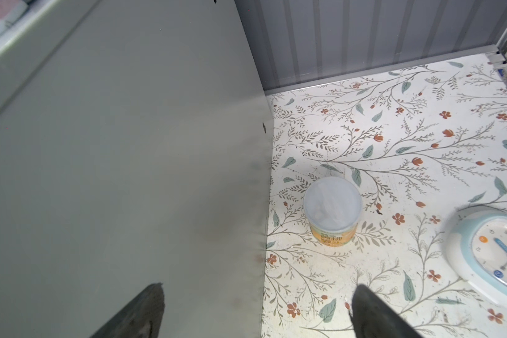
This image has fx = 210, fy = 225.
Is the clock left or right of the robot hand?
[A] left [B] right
[B]
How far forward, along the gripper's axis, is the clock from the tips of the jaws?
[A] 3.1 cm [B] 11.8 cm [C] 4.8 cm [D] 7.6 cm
[B]
